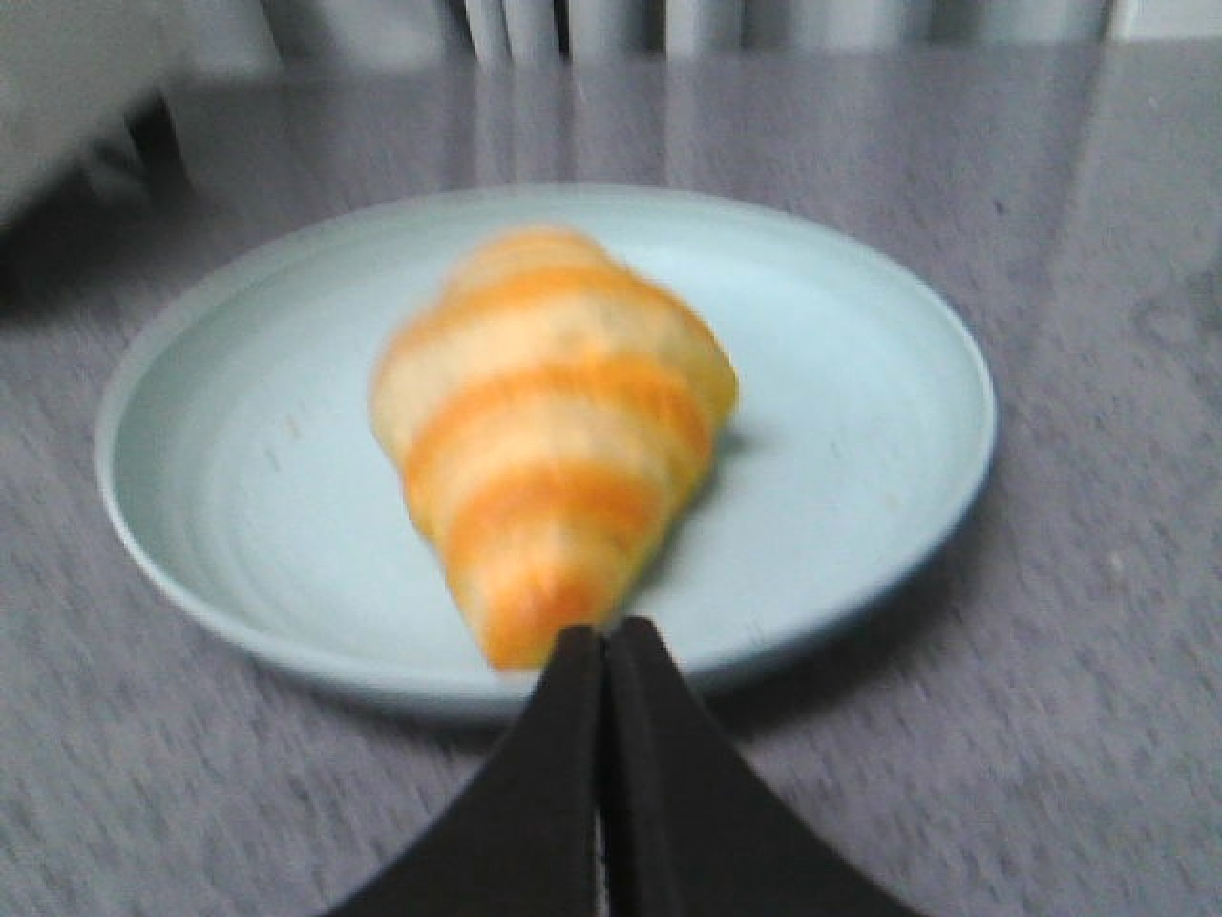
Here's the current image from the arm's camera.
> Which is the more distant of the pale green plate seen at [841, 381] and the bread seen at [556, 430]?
The pale green plate.
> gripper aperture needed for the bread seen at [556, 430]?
7.5 centimetres.
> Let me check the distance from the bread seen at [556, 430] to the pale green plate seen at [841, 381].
10.1 centimetres.
